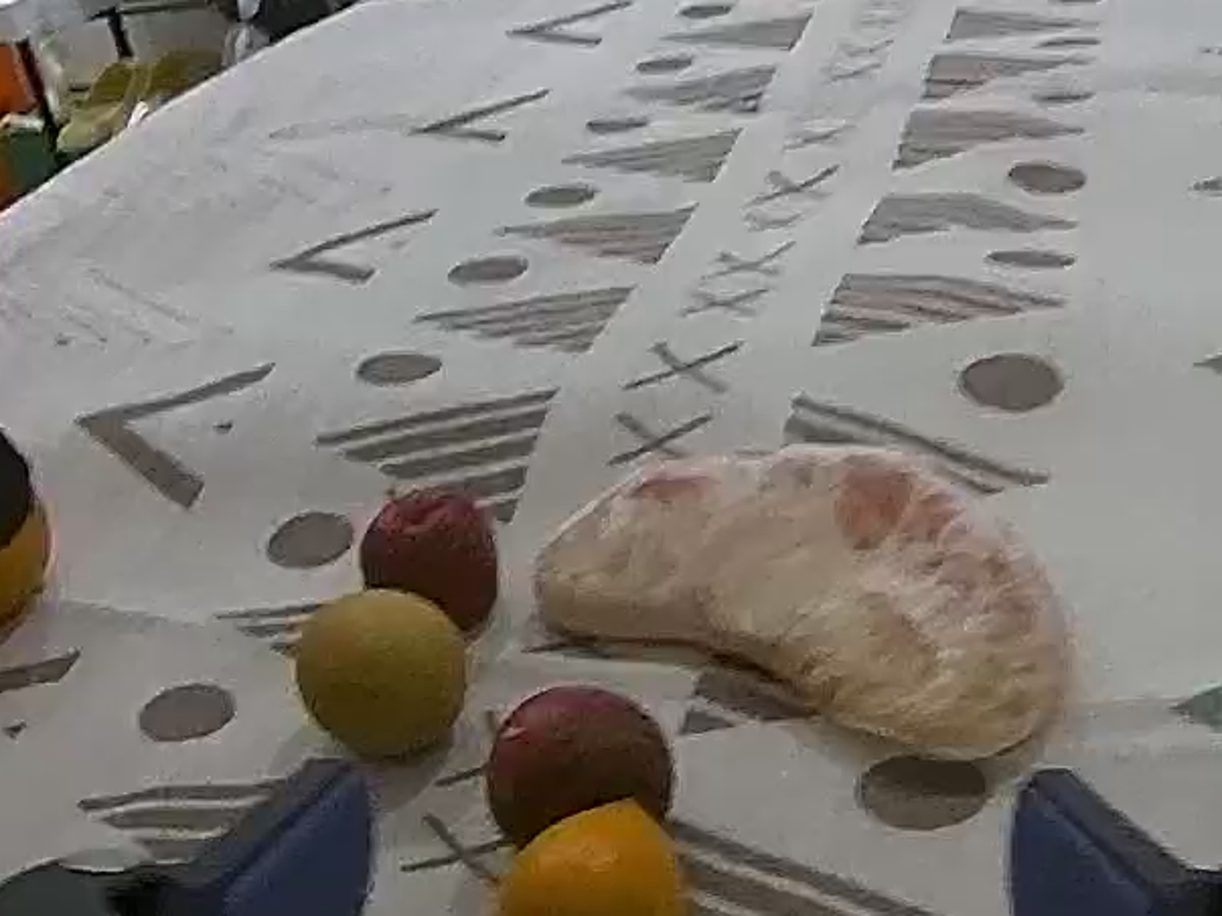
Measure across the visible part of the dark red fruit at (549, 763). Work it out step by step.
True size ~ 2.5 cm
Edge pixels: (485, 775), (667, 743)
Size in pixels = sqrt((667 - 485)**2 + (775 - 743)**2) = 185 px
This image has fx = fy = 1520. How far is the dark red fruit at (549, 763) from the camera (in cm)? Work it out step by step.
Distance from the camera = focal length * true size / size in pixels = 1520 * 2.5 / 185 = 20.5 cm
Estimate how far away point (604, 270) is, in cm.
34.5
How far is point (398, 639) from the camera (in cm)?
22.6
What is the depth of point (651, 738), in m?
0.203
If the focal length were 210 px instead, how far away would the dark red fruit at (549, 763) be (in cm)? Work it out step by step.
Distance from the camera = focal length * true size / size in pixels = 210 * 2.5 / 185 = 2.8 cm
